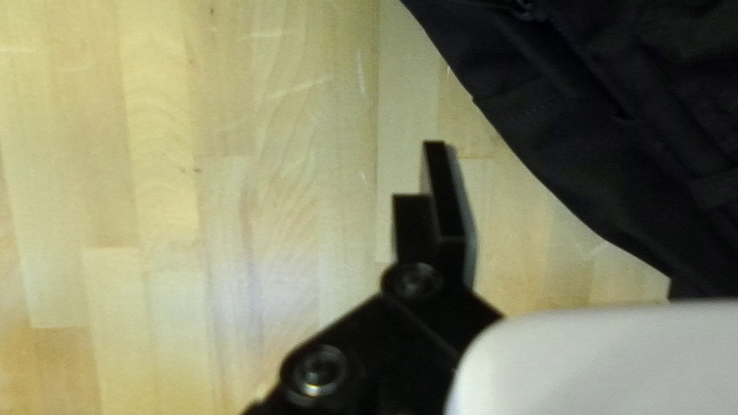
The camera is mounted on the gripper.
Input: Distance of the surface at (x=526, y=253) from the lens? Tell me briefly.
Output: The surface at (x=526, y=253) lies at roughly 32.6 centimeters from the camera.
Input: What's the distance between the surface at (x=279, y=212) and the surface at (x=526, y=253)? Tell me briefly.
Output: Between the surface at (x=279, y=212) and the surface at (x=526, y=253), the distance is 12.7 centimeters.
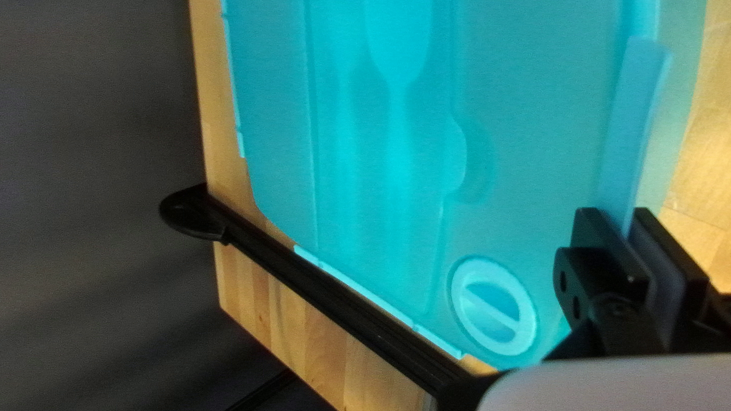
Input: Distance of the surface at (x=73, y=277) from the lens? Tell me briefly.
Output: The surface at (x=73, y=277) lies at roughly 63.9 centimeters from the camera.
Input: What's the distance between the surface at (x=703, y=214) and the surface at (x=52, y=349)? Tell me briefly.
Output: Between the surface at (x=703, y=214) and the surface at (x=52, y=349), the distance is 69.9 centimeters.
